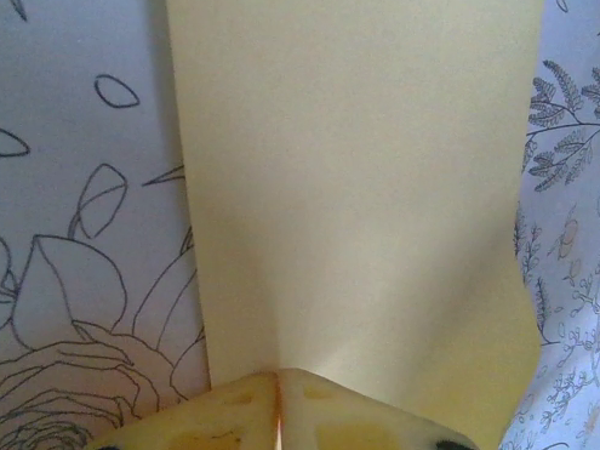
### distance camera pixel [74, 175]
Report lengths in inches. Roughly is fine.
Depth: 2 inches.

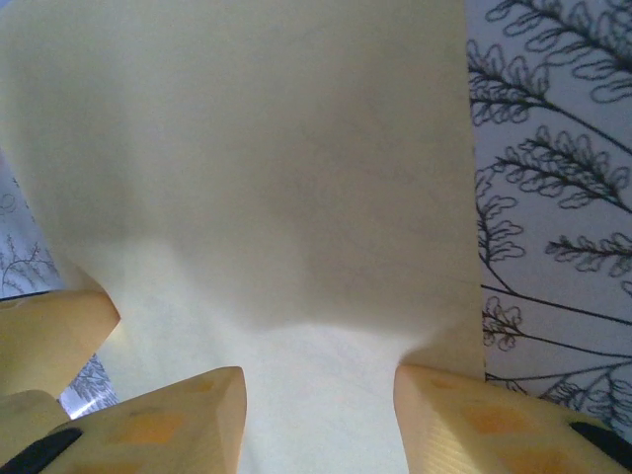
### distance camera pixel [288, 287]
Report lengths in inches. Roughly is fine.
Depth: 4 inches.

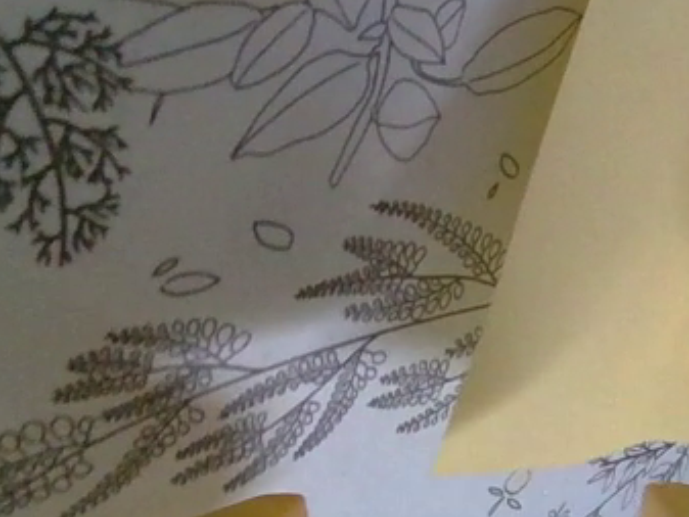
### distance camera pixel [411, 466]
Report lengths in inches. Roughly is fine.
Depth: 5 inches.

